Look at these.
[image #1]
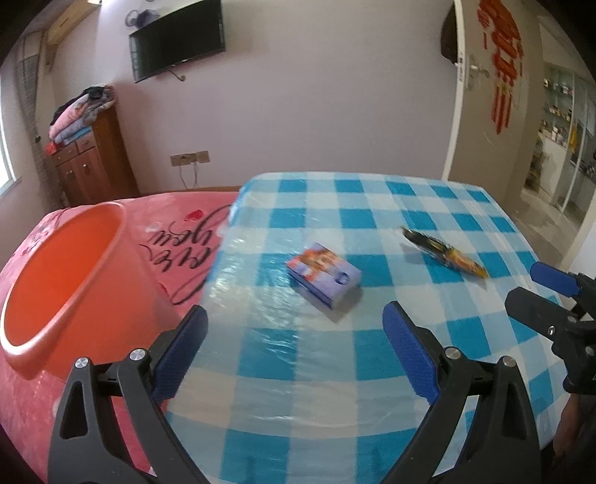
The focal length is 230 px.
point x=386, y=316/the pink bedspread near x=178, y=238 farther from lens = the pink bedspread near x=178, y=238
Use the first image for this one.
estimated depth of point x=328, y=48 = 938 millimetres
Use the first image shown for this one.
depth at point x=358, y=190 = 432 millimetres
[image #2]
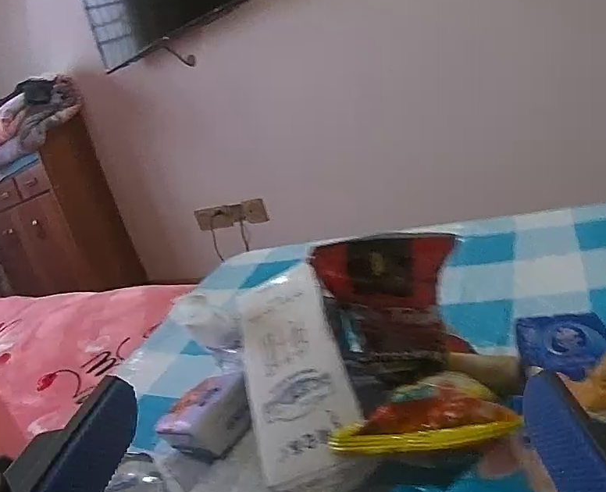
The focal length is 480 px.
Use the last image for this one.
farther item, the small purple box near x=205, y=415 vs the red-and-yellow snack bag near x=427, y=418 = the small purple box
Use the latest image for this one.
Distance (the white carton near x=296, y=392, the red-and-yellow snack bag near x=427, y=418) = 70 millimetres
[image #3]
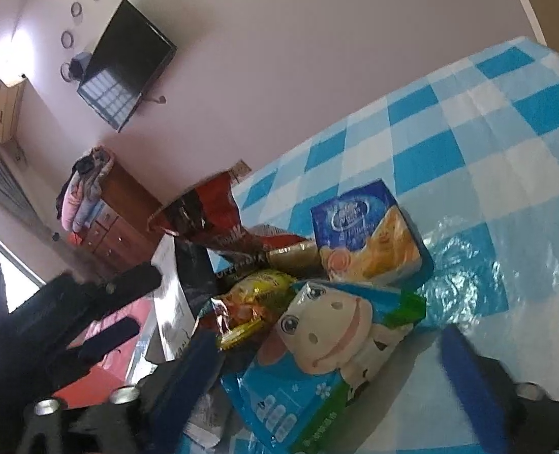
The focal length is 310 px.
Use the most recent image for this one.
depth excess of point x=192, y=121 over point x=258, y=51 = 376 millimetres
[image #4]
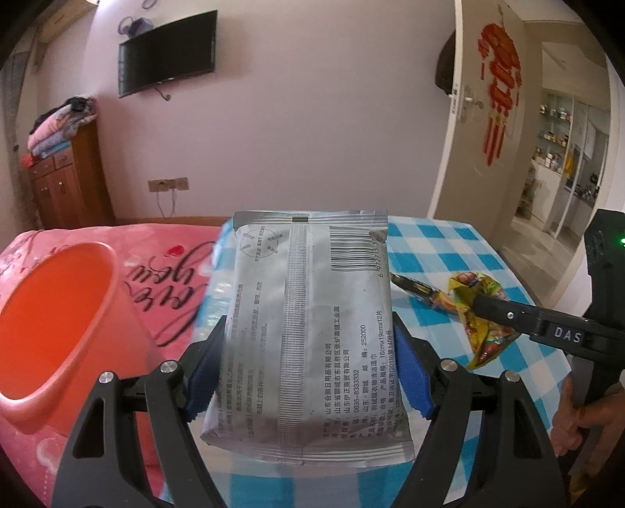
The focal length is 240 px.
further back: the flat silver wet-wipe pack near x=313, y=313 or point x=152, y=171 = point x=152, y=171
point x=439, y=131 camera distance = 1227 millimetres
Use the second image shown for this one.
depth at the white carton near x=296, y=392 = 229 millimetres
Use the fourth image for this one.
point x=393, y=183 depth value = 1466 millimetres
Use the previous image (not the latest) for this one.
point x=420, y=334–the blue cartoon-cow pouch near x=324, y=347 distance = 48 millimetres
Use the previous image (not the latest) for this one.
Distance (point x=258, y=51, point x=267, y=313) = 1381 millimetres
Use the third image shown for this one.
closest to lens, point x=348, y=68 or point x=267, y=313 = point x=267, y=313
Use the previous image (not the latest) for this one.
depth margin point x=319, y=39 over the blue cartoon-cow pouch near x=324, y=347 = 1006 millimetres
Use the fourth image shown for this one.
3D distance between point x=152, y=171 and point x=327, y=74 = 1321 millimetres
